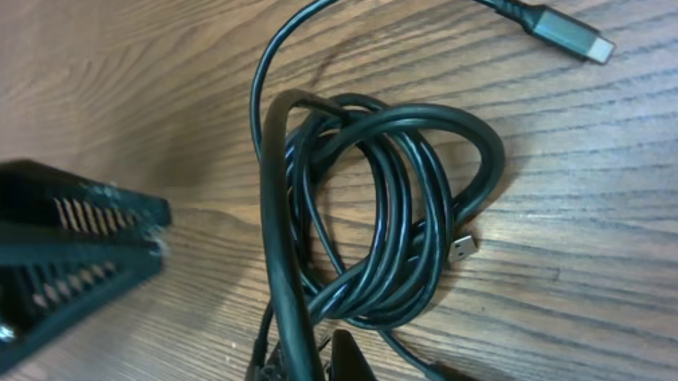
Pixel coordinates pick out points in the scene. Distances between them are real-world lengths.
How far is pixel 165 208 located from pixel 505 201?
0.165m

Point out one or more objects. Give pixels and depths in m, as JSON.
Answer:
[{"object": "coil", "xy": [385, 220], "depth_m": 0.173}, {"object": "silver-tipped plug", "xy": [567, 36], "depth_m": 0.158}]

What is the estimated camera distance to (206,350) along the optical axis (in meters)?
0.271

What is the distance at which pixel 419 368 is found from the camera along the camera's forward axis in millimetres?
189

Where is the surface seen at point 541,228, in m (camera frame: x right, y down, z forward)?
(0.077, 0.015, 0.167)

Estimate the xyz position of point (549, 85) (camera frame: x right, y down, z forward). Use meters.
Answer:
(0.081, -0.040, 0.168)

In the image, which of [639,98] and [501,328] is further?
[501,328]

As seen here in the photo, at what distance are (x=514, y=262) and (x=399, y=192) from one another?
5.3 centimetres

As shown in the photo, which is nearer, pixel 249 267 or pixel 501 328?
pixel 501 328

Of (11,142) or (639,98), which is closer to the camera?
(639,98)

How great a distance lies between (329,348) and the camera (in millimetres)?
219

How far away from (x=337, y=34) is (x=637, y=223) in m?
0.156

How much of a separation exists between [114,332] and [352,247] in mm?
231

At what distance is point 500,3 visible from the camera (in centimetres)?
16.7

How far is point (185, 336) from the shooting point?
0.928 ft

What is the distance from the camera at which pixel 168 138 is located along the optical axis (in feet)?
0.992

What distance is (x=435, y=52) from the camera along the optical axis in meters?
0.194

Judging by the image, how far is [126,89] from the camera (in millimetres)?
336
